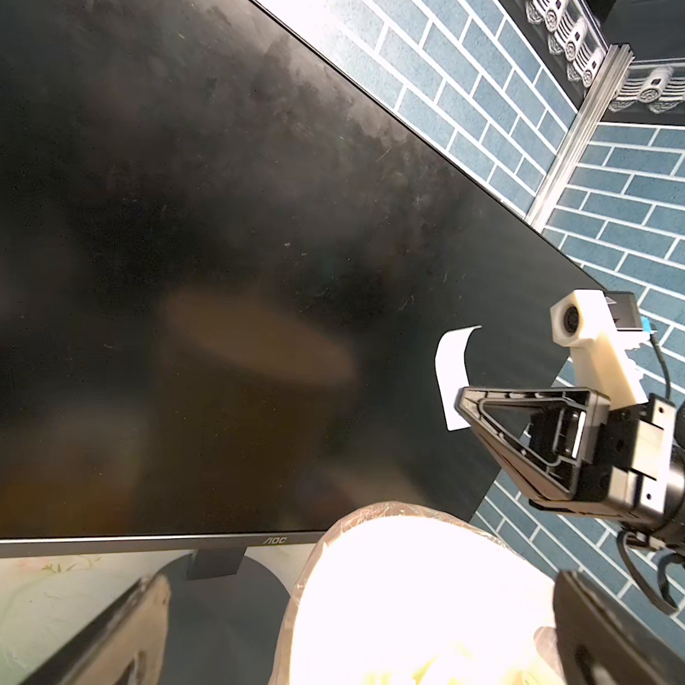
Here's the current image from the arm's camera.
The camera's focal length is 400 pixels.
how far forward along the approach axis is the black monitor relative to the finger tips
[A] 0.173 metres [B] 0.074 metres [C] 0.113 metres [D] 0.048 metres
Answer:
[A]
You're looking through the wrist camera. How would you move to aim straight at the black monitor?
[A] right by 0.126 metres and down by 0.025 metres [B] left by 0.126 metres and down by 0.025 metres [C] left by 0.126 metres and up by 0.025 metres [D] right by 0.126 metres and up by 0.025 metres
Answer:
[C]
